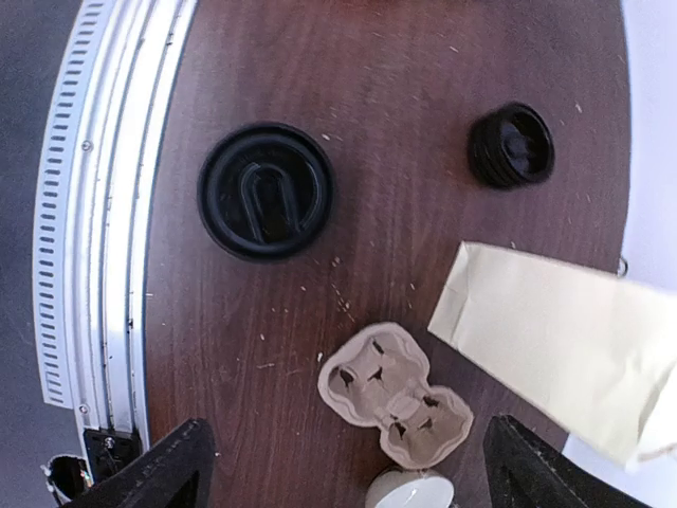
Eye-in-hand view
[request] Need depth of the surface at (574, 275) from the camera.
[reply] 24.0 centimeters
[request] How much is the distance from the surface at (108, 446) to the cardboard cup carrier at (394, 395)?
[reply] 33.2 centimeters
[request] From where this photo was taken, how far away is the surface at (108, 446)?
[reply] 30.5 centimeters
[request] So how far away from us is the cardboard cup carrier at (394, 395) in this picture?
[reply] 35.5 centimeters
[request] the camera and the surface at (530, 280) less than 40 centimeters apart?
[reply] yes
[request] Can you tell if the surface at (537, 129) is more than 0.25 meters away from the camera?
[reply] yes
